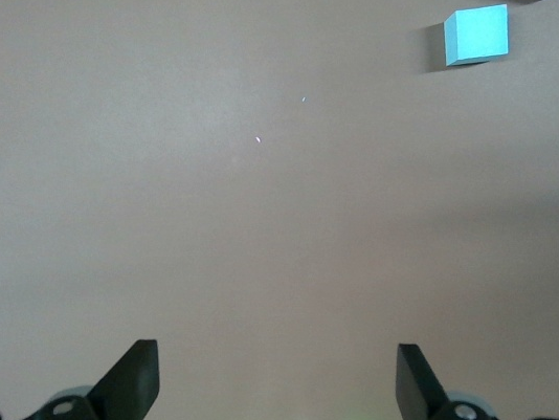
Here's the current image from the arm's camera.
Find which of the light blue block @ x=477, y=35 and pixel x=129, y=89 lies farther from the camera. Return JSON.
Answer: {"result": "pixel x=129, y=89"}
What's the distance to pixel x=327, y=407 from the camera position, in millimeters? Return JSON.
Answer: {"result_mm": 683}
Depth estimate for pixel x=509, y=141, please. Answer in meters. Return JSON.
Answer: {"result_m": 0.562}
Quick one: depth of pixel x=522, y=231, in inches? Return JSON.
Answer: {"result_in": 23.0}
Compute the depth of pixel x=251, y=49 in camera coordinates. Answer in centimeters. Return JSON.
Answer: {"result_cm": 58.3}
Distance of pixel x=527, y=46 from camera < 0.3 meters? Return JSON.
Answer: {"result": false}
